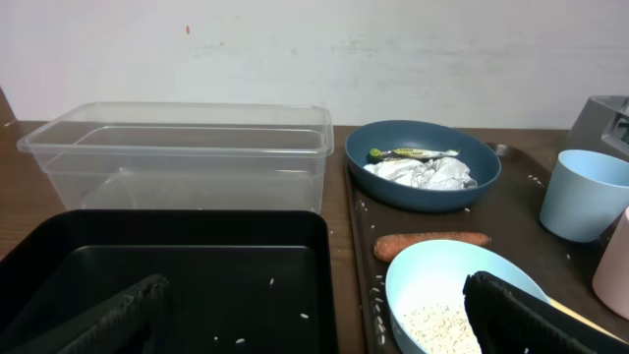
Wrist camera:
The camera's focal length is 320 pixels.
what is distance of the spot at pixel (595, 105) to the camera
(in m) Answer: 0.474 meters
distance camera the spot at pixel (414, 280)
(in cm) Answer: 26.5 centimeters
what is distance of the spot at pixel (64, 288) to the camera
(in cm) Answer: 28.5 centimeters
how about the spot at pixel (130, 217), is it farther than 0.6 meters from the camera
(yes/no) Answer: no
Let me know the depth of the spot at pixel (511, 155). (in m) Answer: 0.520 meters
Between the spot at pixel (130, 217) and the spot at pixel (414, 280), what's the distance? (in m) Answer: 0.279 meters
